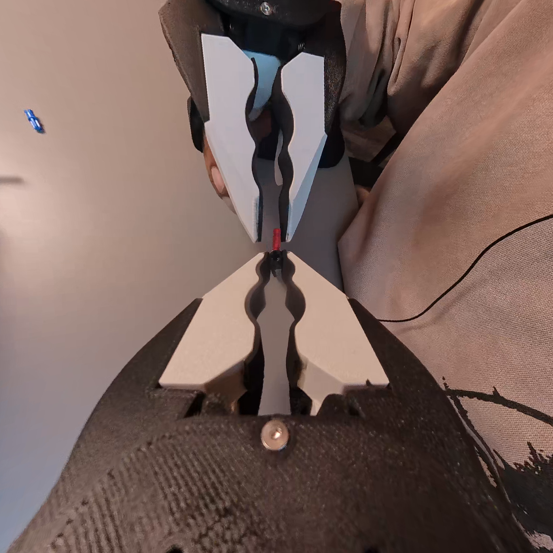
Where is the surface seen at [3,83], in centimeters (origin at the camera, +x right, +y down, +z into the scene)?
(-21.6, -15.3, 18.3)

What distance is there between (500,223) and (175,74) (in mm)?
335

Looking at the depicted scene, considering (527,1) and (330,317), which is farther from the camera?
(527,1)

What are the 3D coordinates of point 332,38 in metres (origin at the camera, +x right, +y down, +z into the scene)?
(0.031, -0.133, 0.130)

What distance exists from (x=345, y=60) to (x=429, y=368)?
212mm

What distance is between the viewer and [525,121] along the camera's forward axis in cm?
15.1

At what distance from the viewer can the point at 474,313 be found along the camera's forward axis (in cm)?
15.6

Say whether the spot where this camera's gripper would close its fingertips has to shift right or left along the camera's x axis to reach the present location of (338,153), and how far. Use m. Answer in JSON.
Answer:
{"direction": "right", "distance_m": 0.080}

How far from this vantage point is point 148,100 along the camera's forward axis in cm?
23.1

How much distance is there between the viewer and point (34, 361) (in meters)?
0.138

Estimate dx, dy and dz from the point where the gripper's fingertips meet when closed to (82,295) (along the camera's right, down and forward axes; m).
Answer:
(-0.131, 0.027, 0.004)

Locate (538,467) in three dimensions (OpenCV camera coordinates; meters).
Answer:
(0.139, 0.101, 0.123)

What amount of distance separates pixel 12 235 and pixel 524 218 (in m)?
0.325

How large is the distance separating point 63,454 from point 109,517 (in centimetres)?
14.0

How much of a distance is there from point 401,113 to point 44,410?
1.426ft

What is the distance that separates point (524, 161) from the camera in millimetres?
147

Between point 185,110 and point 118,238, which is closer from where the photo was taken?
point 118,238

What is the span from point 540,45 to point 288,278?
23.7 cm

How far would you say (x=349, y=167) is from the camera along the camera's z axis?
0.320m

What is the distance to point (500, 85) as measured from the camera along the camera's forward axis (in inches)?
6.76

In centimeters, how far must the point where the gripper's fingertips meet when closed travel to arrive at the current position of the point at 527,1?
25.4

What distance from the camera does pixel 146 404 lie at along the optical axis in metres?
0.059

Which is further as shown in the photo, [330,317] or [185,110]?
[185,110]

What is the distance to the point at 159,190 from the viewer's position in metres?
0.204

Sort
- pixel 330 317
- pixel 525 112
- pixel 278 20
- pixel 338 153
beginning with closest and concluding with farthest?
pixel 330 317
pixel 278 20
pixel 525 112
pixel 338 153

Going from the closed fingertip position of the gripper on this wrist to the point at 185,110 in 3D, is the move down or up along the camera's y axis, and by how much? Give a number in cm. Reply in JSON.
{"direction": "up", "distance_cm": 16.0}

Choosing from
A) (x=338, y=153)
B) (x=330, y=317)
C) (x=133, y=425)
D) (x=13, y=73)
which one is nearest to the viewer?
(x=133, y=425)
